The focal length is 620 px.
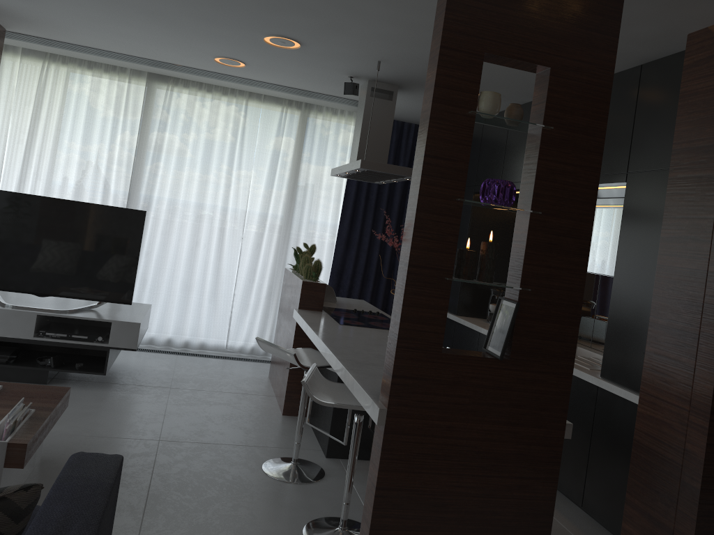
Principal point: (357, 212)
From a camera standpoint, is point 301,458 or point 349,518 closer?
point 349,518

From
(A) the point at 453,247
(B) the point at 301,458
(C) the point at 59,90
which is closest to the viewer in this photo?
(A) the point at 453,247

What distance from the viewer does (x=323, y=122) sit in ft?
20.3

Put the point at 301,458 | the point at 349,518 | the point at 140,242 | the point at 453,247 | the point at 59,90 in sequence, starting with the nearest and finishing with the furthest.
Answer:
the point at 453,247
the point at 349,518
the point at 301,458
the point at 140,242
the point at 59,90

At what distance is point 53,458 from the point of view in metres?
3.13

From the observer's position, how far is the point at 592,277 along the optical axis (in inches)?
187

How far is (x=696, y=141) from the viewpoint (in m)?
2.82

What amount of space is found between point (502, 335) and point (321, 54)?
263 cm

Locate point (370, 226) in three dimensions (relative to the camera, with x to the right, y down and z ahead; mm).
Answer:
(138, 144, 6247)

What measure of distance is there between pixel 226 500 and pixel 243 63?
319 cm

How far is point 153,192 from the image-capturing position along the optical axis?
19.2 feet

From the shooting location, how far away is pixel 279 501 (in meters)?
3.03

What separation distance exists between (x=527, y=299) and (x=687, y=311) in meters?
0.91

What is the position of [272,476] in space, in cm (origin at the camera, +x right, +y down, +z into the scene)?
(-45, 142, 330)

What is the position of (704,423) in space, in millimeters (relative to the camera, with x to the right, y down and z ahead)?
(1437, 874, 2546)

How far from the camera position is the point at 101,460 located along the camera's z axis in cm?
202

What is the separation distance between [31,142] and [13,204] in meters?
1.44

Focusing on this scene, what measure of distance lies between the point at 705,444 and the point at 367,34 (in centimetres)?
271

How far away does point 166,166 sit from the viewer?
585 cm

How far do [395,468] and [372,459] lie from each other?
0.10m

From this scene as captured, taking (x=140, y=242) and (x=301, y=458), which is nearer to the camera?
(x=301, y=458)

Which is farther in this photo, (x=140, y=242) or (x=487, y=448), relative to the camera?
(x=140, y=242)

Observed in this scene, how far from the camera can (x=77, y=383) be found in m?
4.40
